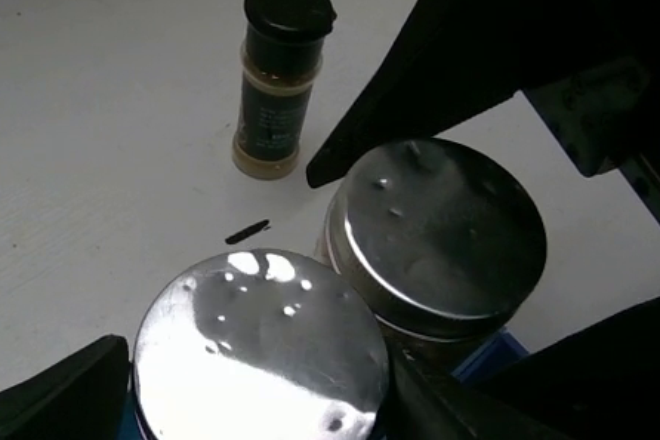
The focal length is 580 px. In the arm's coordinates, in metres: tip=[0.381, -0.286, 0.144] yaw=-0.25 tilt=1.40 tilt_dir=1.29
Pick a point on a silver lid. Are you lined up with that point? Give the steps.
Silver lid: pixel (261, 354)
Where the gripper would land, going straight down: (250, 351)
Gap right in the picture ~ 0.000 m
Gap up in the picture ~ -0.009 m
Picture right, in the arm's axes = (cos(yaw), sin(yaw)) = (cos(-0.25), sin(-0.25)) = (0.969, -0.247)
Picture up, in the arm's axes = (-sin(yaw), cos(yaw)) = (0.247, 0.969)
Move = gap right * picture right + gap up * picture up = 0.000 * (0.969, -0.247) + (-0.009) * (0.247, 0.969) = (-0.002, -0.009) m
Target = tip + move = (0.381, -0.286) + (-0.002, -0.009) = (0.379, -0.295) m
Length of the move = sqrt((-0.002)**2 + (-0.009)**2) = 0.009 m
Lined up (within 0.02 m)? 0.009 < 0.02, so yes
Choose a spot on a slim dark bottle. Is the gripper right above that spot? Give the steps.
Slim dark bottle: pixel (290, 14)
Where the gripper would land, going straight down: (250, 351)
Gap right in the picture ~ 0.016 m
Gap up in the picture ~ 0.170 m
Picture right, in the arm's axes = (cos(yaw), sin(yaw)) = (cos(-0.25), sin(-0.25)) = (0.969, -0.247)
Picture up, in the arm's axes = (-sin(yaw), cos(yaw)) = (0.247, 0.969)
Move = gap right * picture right + gap up * picture up = 0.016 * (0.969, -0.247) + 0.170 * (0.247, 0.969) = (0.057, 0.161) m
Target = tip + move = (0.381, -0.286) + (0.057, 0.161) = (0.438, -0.125) m
Length of the move = sqrt(0.057**2 + 0.161**2) = 0.171 m
Lined up (within 0.02 m)? 0.171 >= 0.02, so no
